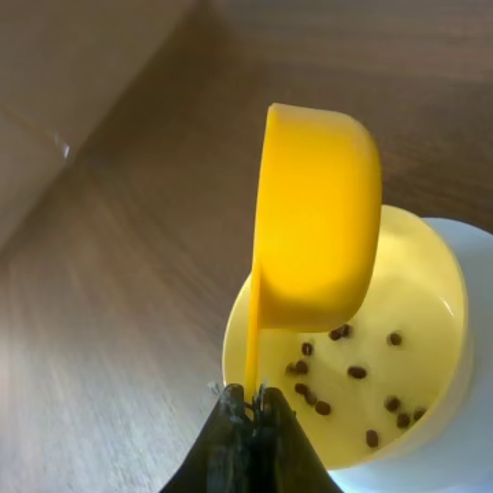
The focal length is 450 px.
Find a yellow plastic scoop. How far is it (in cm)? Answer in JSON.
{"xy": [319, 193], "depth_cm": 11.0}
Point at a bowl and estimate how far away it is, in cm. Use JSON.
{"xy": [414, 307], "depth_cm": 21.7}
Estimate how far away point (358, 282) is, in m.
0.111
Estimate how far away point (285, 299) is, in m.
0.110
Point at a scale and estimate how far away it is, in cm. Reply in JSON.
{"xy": [492, 452], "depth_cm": 17.4}
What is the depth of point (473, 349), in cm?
19.0
